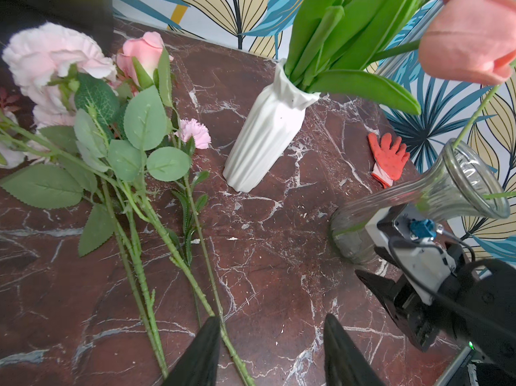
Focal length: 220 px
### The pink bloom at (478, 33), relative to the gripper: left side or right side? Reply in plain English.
Relative to the end effector, the pink bloom at (478, 33) falls on the right.

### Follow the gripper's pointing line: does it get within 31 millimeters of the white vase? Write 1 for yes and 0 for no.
0

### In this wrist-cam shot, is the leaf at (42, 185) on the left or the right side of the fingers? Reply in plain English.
The leaf at (42, 185) is positioned to the gripper's left.

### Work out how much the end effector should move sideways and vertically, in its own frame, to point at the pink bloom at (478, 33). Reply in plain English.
In the end effector's frame, pointing the fingers straight at the pink bloom at (478, 33) calls for a shift of 97 millimeters to the right and 105 millimeters up.

